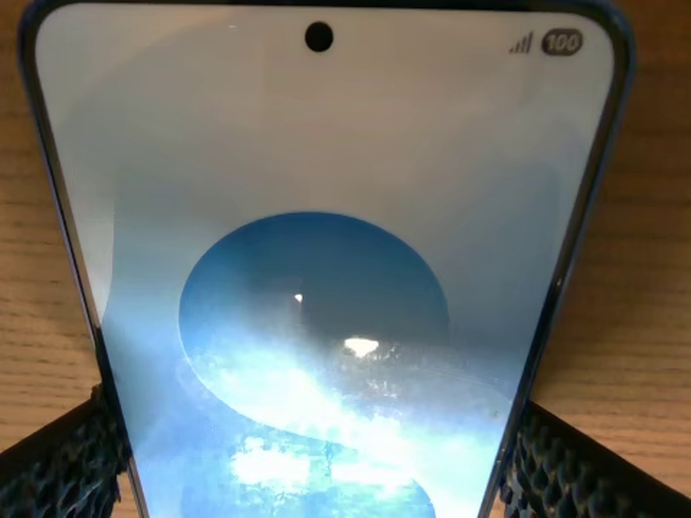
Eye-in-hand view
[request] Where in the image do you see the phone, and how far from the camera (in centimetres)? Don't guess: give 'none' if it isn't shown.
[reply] [324, 288], 7.3 cm
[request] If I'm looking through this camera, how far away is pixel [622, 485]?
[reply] about 6.4 cm
